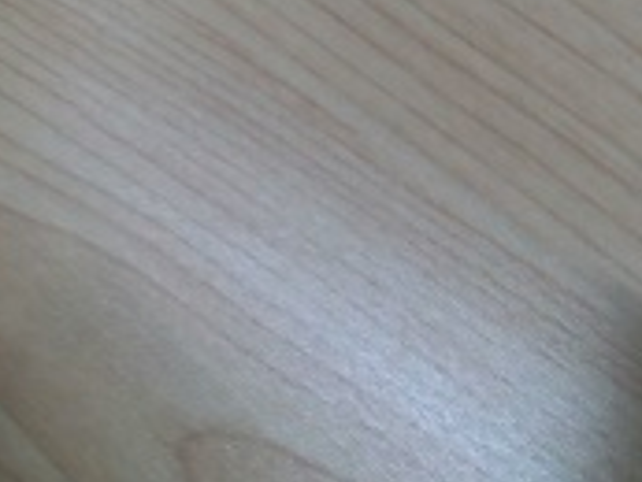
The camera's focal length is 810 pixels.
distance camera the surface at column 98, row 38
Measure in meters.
About 0.121 m
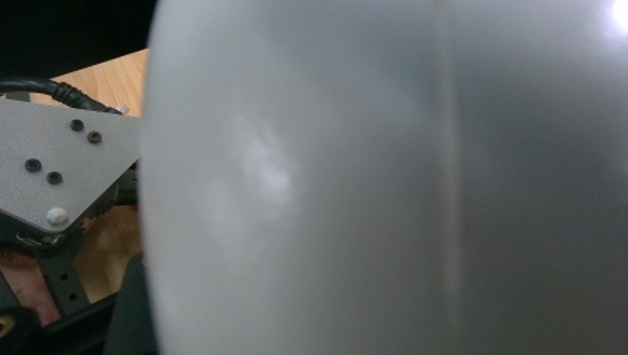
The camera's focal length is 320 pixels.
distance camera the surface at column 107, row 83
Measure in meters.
About 0.352 m
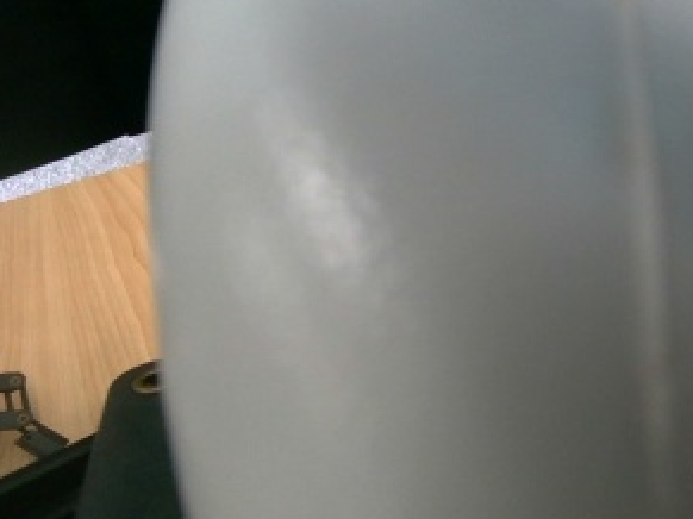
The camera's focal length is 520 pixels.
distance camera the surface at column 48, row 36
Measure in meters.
About 1.096 m
